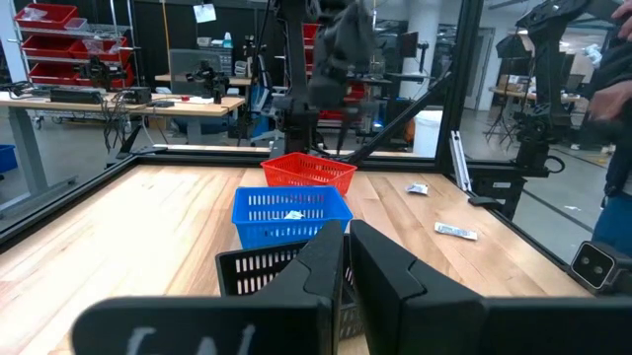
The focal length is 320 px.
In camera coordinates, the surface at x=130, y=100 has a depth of 6.9 feet.
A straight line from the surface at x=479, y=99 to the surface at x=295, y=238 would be 13.6 feet long.
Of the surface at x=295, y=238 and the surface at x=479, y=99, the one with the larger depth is the surface at x=479, y=99.
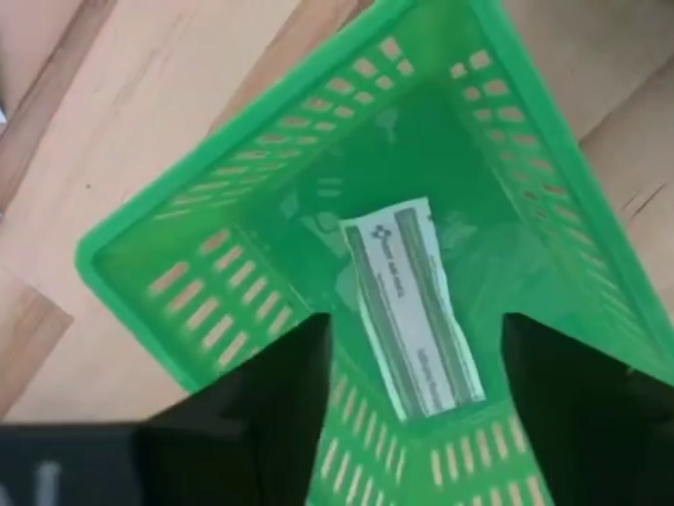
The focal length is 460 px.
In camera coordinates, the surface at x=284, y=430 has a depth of 0.2 feet.
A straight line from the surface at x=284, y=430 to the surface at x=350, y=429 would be 0.3 feet long.
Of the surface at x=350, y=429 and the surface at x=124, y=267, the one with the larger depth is the surface at x=350, y=429.
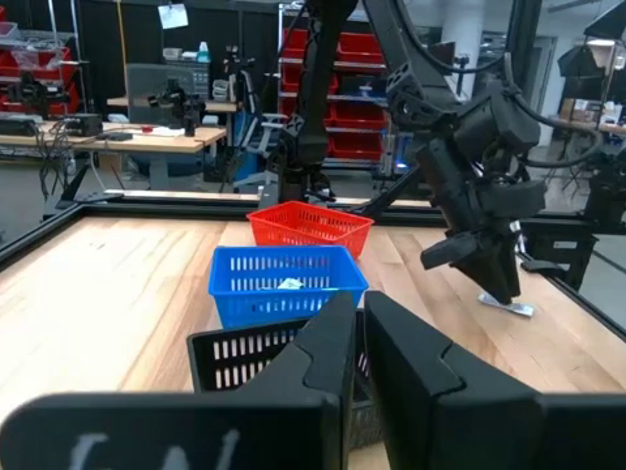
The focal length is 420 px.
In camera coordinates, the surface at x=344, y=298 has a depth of 0.3 feet.
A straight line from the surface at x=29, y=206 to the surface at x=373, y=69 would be 12.1 feet long.
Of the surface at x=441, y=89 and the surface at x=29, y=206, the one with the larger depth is the surface at x=29, y=206.
